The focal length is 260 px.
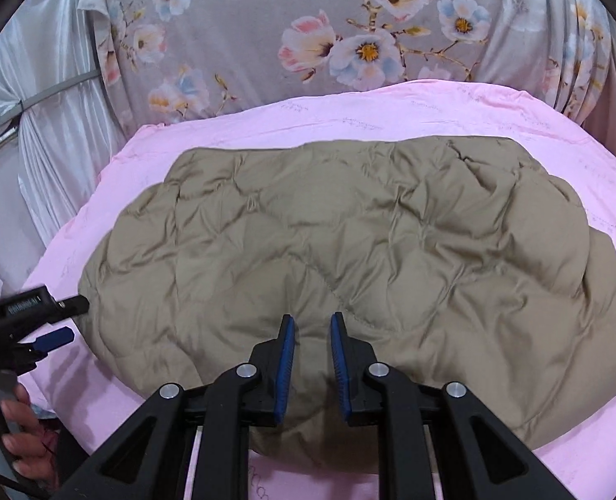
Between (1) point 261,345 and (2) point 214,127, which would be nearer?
(1) point 261,345

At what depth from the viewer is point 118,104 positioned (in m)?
0.650

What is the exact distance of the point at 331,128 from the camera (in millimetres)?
485

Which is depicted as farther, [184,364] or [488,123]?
[488,123]

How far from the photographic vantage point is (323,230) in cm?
16.8

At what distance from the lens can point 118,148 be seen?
28.63 inches

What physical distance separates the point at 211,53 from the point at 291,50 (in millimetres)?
255

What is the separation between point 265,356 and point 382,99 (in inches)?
27.11

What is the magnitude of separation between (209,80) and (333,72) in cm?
40.4

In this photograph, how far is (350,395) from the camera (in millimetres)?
67

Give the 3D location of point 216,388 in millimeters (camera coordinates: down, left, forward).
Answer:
(41, 28, 65)

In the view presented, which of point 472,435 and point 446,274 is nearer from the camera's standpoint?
point 472,435

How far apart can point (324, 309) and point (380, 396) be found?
2.78 inches

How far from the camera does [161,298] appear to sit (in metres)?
0.165

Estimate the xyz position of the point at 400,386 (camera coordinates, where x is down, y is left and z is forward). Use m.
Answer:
(0.040, -0.027, 0.064)

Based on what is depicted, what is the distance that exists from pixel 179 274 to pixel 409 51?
791 millimetres

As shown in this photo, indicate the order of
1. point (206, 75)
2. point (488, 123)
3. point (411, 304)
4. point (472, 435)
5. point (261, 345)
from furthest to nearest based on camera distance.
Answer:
1. point (206, 75)
2. point (488, 123)
3. point (411, 304)
4. point (261, 345)
5. point (472, 435)

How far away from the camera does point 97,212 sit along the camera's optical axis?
0.508m

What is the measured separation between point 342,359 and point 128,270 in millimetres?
198

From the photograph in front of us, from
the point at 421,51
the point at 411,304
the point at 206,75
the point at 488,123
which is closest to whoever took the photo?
the point at 411,304

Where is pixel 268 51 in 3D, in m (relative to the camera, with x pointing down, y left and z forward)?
(-0.589, 0.118, 0.585)

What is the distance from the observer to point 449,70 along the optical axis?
0.535m

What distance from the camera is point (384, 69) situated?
1.968ft
